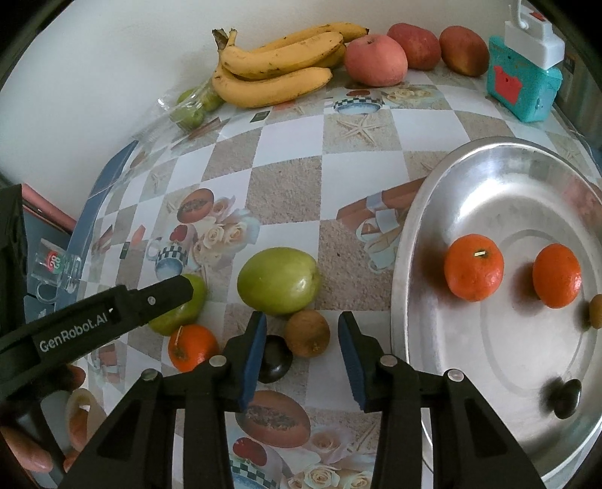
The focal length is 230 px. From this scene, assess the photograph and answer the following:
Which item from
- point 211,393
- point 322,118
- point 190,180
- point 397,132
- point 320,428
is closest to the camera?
point 211,393

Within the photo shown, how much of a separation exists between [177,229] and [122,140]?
1.658 feet

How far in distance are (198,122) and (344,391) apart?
1.215ft

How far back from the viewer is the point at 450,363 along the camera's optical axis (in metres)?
0.10

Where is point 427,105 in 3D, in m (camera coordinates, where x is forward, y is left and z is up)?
(0.162, -0.124, 0.148)

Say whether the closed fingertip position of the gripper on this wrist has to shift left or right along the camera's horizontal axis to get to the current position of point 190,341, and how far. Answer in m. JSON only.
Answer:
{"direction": "left", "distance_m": 0.069}

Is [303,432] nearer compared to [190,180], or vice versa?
[303,432]

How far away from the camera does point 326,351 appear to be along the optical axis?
12.6 centimetres

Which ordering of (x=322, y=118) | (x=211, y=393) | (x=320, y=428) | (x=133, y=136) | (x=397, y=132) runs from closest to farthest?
(x=211, y=393) → (x=320, y=428) → (x=397, y=132) → (x=322, y=118) → (x=133, y=136)

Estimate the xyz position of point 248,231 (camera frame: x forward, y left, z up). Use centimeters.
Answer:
(17.4, 4.0, 2.1)

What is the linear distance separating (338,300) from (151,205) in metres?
0.26

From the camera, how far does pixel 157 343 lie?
168 millimetres

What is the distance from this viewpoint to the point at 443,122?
0.15 meters

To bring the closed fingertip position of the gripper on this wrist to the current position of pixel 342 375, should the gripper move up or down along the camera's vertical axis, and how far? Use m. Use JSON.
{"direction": "down", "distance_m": 0.029}

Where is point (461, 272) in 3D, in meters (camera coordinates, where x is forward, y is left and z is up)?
(0.093, -0.079, -0.007)

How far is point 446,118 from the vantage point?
15.0 cm

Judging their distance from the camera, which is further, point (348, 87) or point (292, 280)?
point (348, 87)

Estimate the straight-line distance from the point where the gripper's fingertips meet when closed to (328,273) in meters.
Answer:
0.03

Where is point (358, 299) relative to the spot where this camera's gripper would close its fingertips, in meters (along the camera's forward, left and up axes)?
(0.001, -0.033, 0.013)

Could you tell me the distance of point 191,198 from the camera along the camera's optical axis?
0.22 m

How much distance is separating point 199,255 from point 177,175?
13.6 cm

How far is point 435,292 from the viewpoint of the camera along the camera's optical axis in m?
0.11

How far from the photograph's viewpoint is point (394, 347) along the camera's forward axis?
87 mm

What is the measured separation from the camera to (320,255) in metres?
0.15

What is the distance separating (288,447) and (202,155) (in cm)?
29.5

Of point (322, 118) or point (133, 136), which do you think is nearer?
point (322, 118)

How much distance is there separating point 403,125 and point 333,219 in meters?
0.11
